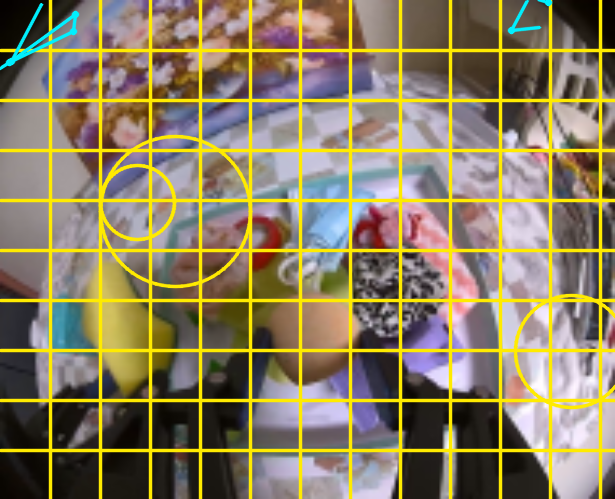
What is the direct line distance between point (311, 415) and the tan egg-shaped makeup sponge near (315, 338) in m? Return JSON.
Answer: {"answer_m": 0.105}
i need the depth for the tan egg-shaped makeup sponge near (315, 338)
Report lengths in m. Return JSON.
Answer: {"answer_m": 0.111}
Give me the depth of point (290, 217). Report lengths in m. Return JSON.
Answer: {"answer_m": 0.234}
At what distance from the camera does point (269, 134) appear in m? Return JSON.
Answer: {"answer_m": 0.299}
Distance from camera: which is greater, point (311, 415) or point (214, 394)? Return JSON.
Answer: {"answer": "point (311, 415)"}
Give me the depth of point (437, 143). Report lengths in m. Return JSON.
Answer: {"answer_m": 0.242}
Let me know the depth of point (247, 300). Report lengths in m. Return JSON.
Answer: {"answer_m": 0.195}
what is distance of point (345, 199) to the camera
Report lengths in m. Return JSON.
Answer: {"answer_m": 0.185}
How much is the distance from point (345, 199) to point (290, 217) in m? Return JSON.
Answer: {"answer_m": 0.070}
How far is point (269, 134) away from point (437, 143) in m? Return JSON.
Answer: {"answer_m": 0.234}
